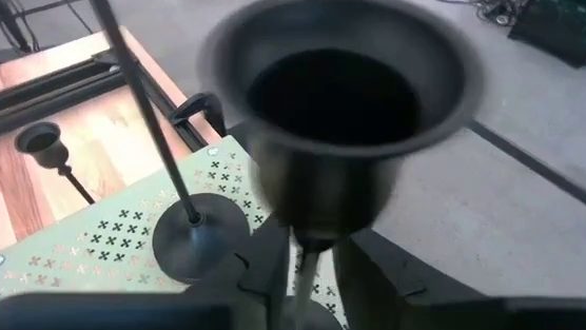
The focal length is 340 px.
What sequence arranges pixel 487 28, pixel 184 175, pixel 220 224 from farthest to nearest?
pixel 487 28, pixel 184 175, pixel 220 224

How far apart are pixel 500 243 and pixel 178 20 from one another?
2.02 meters

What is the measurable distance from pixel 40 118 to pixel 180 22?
1785mm

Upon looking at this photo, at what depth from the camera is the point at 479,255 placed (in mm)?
1159

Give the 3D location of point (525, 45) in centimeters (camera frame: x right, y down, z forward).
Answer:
(130.8, -67.2, 197.4)

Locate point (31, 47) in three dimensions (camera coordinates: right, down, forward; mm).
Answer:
(-839, -375, 1059)

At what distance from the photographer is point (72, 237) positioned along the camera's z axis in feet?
0.77

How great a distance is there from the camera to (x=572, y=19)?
184.1cm

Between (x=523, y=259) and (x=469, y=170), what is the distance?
1.231 feet

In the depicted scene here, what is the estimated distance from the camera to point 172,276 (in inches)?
8.57

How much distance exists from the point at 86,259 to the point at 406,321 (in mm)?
234

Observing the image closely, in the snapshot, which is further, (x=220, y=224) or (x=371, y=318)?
(x=220, y=224)

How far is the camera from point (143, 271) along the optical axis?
222 millimetres

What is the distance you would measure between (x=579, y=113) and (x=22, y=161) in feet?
6.86

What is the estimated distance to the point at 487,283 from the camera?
1.10 m

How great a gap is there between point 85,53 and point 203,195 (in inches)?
18.66

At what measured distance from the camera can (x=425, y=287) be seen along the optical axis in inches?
2.45

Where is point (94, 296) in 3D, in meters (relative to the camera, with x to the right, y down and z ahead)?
(-0.020, 0.014, 0.034)

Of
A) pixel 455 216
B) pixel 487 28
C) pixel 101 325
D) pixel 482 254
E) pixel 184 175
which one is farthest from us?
pixel 487 28

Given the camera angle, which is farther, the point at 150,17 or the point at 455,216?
the point at 150,17

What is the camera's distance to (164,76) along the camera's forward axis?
0.53 metres

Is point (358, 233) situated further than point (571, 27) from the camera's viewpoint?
No

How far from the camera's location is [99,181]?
425 millimetres
